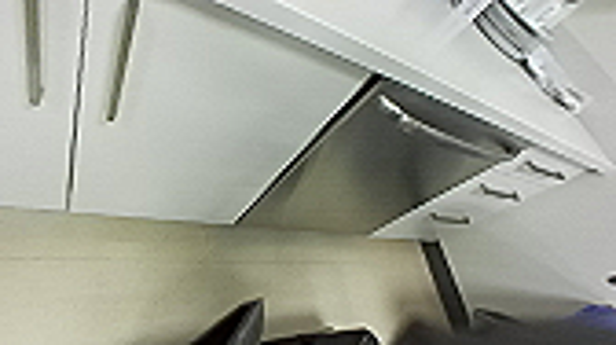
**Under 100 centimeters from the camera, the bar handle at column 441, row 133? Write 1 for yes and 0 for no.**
1

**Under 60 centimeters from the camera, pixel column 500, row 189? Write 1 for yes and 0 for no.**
0

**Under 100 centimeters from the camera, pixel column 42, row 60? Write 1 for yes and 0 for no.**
1

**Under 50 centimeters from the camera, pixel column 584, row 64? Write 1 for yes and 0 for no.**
0

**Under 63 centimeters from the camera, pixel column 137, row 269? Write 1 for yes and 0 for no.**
0

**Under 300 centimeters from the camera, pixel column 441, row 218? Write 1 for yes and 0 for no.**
1

